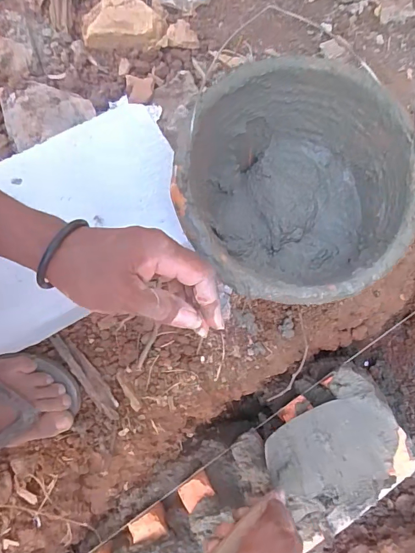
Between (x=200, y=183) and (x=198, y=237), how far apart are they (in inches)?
3.15

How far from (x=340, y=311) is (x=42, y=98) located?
499 millimetres

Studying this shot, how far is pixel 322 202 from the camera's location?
0.47 metres

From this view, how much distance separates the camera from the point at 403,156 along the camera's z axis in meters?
0.38

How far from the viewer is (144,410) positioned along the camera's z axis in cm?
50.5

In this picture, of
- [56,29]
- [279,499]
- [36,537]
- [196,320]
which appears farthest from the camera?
[56,29]

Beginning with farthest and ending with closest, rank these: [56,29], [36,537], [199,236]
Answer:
[56,29]
[36,537]
[199,236]

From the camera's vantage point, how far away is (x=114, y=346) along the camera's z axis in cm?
52.5

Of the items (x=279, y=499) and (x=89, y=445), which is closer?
(x=279, y=499)

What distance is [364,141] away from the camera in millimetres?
438

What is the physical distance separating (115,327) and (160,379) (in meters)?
0.09

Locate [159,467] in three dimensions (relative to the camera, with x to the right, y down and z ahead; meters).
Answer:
(-0.072, 0.287, 0.572)

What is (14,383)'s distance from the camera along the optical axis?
1.576 feet

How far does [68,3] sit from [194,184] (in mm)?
435

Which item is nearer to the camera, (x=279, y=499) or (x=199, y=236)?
(x=199, y=236)

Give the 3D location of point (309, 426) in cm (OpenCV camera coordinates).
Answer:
(13.5, 19.9, 50.4)

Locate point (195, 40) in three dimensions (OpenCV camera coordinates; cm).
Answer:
(-1.7, -36.2, 62.9)

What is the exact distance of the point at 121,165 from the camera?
49.5cm

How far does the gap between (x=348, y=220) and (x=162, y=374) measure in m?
0.30

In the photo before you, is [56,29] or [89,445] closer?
[89,445]

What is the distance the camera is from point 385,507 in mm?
602

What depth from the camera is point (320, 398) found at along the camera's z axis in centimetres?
55.3

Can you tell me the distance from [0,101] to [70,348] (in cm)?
36.1
